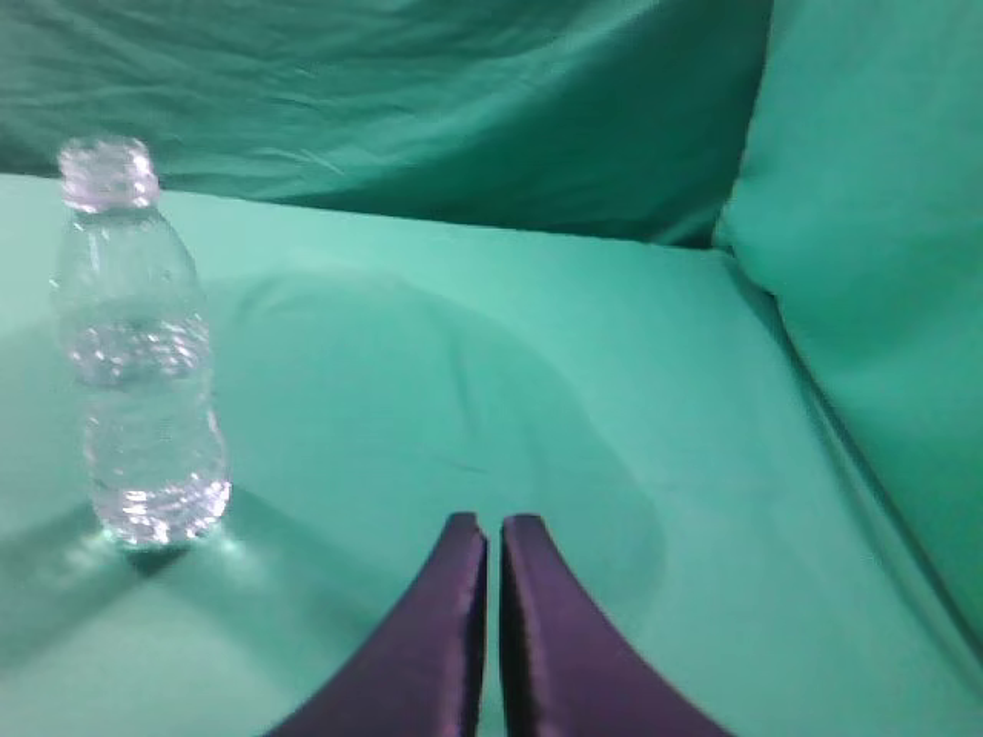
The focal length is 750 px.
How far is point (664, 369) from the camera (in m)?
0.507
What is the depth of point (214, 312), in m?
0.533
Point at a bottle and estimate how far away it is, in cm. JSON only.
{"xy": [128, 290], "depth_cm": 28.4}
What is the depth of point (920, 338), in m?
0.383
